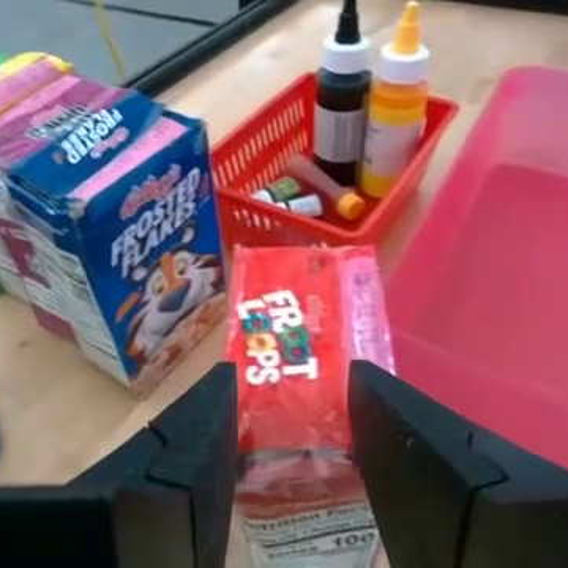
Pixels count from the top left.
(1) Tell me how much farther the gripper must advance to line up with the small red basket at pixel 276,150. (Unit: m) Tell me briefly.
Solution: The small red basket at pixel 276,150: 0.274 meters.
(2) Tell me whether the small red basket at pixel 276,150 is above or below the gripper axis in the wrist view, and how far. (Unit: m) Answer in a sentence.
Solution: Nudge it 0.024 meters up.
